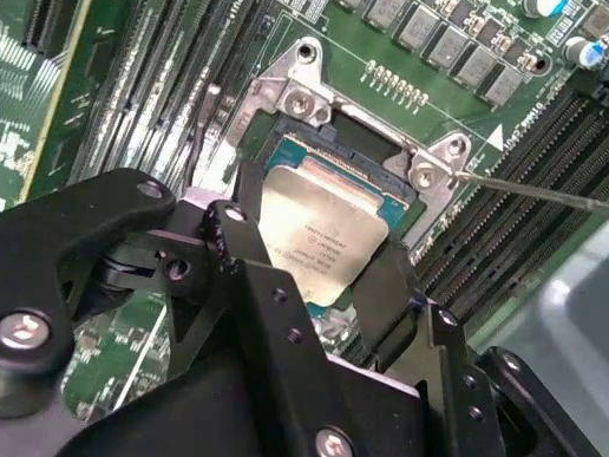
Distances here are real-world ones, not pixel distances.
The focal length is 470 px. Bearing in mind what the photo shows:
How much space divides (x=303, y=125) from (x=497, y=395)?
0.092m

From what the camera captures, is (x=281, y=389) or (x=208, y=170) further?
(x=208, y=170)

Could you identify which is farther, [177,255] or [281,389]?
[177,255]

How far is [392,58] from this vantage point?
141 millimetres

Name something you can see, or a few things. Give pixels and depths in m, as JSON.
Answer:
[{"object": "thin lever rod", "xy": [571, 197], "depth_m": 0.111}, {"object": "cpu", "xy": [323, 240], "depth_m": 0.148}]

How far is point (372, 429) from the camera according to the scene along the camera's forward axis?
0.253ft

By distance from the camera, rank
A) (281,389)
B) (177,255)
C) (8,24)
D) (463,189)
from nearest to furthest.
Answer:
(281,389), (177,255), (8,24), (463,189)

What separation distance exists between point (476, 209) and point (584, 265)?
49mm

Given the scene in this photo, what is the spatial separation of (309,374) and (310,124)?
94 mm

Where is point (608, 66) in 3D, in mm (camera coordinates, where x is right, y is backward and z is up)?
(85, -135, 45)

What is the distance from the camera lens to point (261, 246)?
0.103m

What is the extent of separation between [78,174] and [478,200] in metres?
0.135

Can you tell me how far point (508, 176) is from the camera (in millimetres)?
158

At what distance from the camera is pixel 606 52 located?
14.0 centimetres

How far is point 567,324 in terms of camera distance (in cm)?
16.6

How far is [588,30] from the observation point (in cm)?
13.8

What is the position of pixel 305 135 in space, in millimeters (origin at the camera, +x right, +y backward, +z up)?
(0, -147, 29)

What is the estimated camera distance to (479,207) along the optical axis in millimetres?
161
